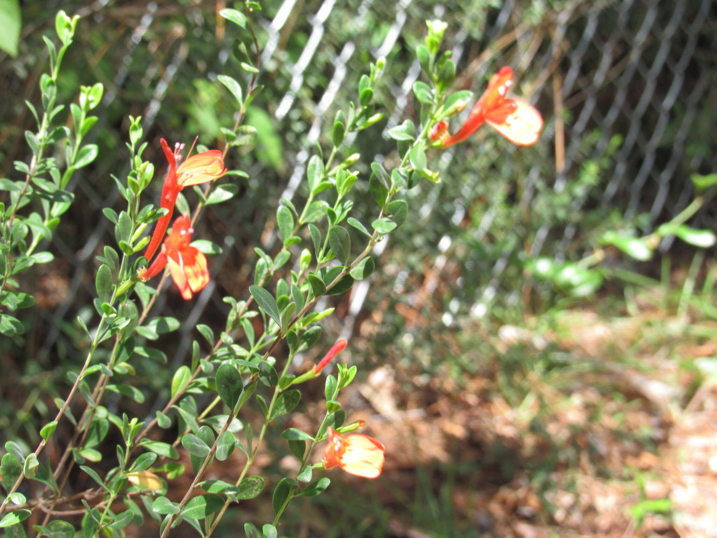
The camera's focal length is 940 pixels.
### Estimate which is larger: the green leaf at (229, 384) or the red flower tube at (181, 180).
A) the green leaf B) the red flower tube
B

